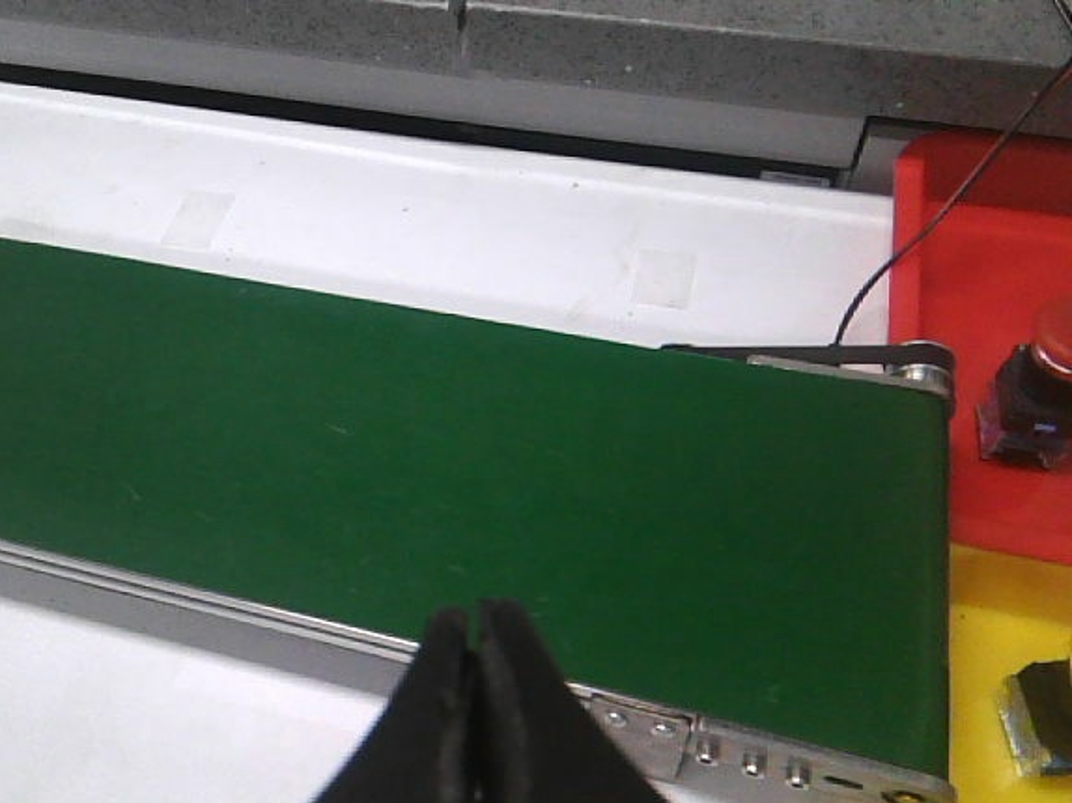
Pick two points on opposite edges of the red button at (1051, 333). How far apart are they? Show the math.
True span ~ 2.8 cm
Opposite edges: (1051, 301), (1051, 372)
Span in pixels = 372 - 301 = 71 px
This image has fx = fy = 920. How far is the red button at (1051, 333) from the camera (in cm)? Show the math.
Depth = focal length * true span / span in pixels = 920 * 2.8 / 71 = 36.3 cm
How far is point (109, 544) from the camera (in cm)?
34.8
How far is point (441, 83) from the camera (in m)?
0.55
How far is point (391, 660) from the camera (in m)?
0.33
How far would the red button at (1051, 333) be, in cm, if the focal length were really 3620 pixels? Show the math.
Depth = focal length * true span / span in pixels = 3620 * 2.8 / 71 = 142.8 cm
